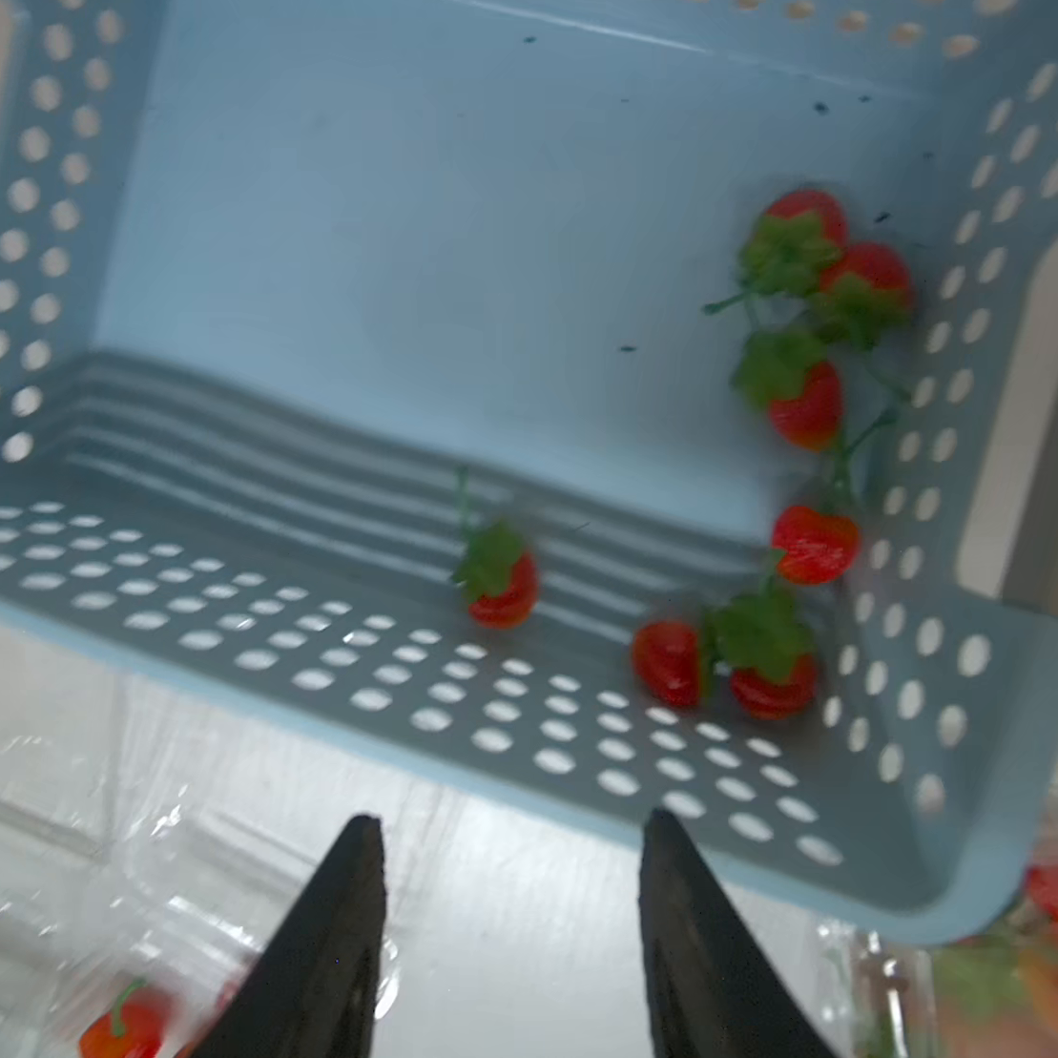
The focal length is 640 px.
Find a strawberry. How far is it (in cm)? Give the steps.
Pixel: (671, 663)
Edge pixels: (632, 663), (710, 663)
Apparent size = 710 - 632 = 78 px
True size ≈ 2.3 cm
Depth = focal length · true size / apparent size = 640 · 2.3 / 78 = 18.9 cm
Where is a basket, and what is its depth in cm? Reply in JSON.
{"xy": [379, 182], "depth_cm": 22.1}
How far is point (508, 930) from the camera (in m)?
0.217
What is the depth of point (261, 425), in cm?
22.6
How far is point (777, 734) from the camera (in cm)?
18.7
